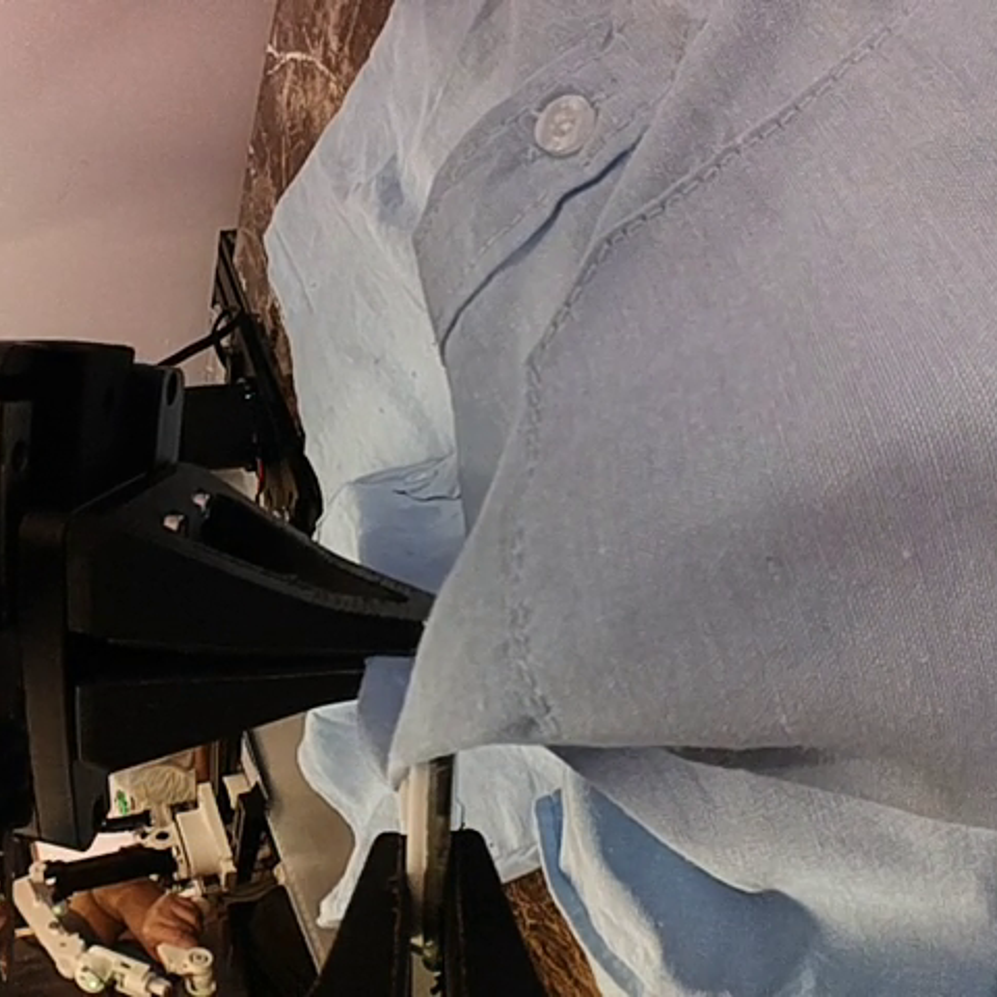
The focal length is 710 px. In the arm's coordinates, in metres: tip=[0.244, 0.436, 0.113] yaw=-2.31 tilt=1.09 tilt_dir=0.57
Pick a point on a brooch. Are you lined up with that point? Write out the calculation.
Brooch: pixel (418, 802)
Spot straight below the gripper: (776, 709)
Error right in the picture ≈ 0.010 m (as if seen from straight overhead; perspective puts the point's pixel left of the landing spot)
Error up in the picture ≈ 0.019 m (as if seen from straight overhead; perspective puts the point's pixel below the landing spot)
Picture right, in the arm's axes = (cos(yaw), sin(yaw)) = (cos(-2.31), sin(-2.31)) = (-0.674, -0.739)
Picture up, in the arm's axes = (-sin(yaw), cos(yaw)) = (0.739, -0.674)
Move = error right × picture right + error up × picture up = 0.010 × (-0.674, -0.739) + 0.019 × (0.739, -0.674) = (0.007, -0.020) m
Target = tip + move = (0.244, 0.436) + (0.007, -0.020) = (0.251, 0.416) m
Length of the move = √(0.007² + (-0.020)²) = 0.021 m
Lined up (within 0.02 m)? 0.021 ≥ 0.02, so no
